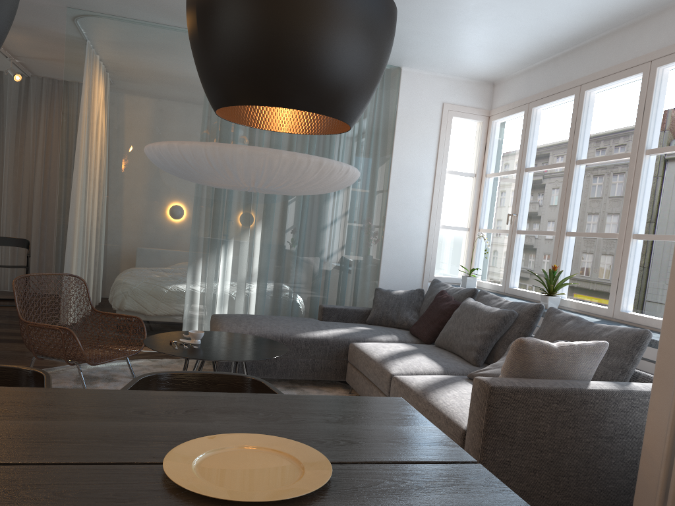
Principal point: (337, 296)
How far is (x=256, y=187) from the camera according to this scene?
380 cm

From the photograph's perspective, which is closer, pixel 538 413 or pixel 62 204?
pixel 538 413

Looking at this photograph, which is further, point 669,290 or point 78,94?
point 78,94

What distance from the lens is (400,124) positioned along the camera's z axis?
215 inches

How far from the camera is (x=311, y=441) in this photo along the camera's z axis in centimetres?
145

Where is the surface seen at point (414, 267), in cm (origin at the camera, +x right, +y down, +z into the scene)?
(75, -28, 568)

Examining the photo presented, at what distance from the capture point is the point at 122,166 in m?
4.93

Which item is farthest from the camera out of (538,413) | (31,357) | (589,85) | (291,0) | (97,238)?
(97,238)

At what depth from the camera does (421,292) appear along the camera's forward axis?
5.17 m

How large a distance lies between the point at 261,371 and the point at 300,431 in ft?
9.15

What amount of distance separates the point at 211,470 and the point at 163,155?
2759mm

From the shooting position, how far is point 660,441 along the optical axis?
223cm

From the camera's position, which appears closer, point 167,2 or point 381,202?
point 167,2

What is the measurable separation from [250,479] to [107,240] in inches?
168

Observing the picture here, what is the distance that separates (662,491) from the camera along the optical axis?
2164 millimetres

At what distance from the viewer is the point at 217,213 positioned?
516 cm

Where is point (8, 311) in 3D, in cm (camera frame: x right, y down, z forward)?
(-360, 17, 637)

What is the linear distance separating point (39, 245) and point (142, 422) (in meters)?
7.01

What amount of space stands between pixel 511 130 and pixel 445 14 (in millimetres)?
27712

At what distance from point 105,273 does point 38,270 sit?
3.27 meters

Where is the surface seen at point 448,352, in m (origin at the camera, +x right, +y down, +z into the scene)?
(0.79, 0.40, 4.16)

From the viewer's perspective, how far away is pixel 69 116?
15.7ft

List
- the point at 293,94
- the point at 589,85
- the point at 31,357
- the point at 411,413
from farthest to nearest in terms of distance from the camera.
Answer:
the point at 31,357, the point at 589,85, the point at 411,413, the point at 293,94
